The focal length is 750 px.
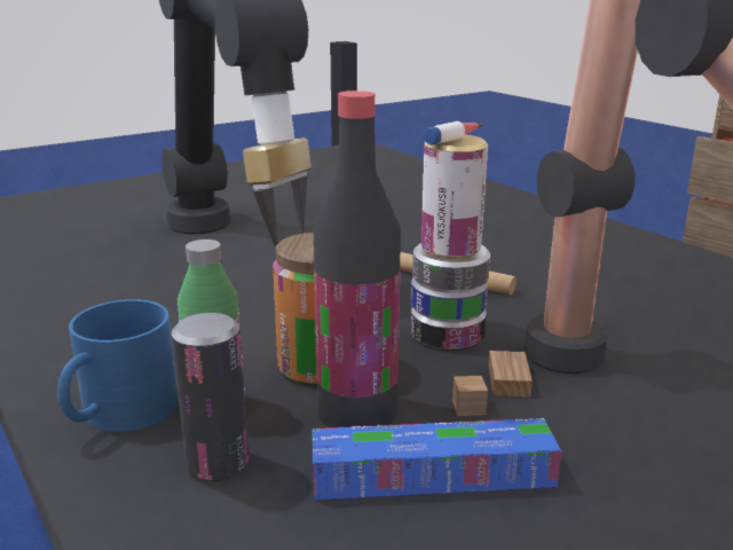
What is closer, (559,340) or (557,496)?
(557,496)

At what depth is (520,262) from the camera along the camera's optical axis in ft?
3.52

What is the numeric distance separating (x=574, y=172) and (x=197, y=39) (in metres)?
0.59

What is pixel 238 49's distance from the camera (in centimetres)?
80.4

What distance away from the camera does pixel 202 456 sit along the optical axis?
60.8cm

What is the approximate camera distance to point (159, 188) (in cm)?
141.7

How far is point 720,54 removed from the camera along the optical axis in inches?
17.81

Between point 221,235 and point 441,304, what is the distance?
491 millimetres

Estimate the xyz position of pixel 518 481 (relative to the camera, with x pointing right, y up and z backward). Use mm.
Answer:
(124, -169, -609)

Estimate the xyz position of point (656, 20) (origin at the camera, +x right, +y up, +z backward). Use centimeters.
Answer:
(18.4, 16.2, -47.4)

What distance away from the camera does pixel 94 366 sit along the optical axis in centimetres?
66.1

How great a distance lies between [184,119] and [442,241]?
0.51 meters

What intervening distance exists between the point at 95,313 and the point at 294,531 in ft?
0.98

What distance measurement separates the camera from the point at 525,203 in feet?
4.38

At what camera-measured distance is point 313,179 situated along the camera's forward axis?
1.48m

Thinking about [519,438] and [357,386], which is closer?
[519,438]

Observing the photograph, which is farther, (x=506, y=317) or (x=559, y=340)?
(x=506, y=317)
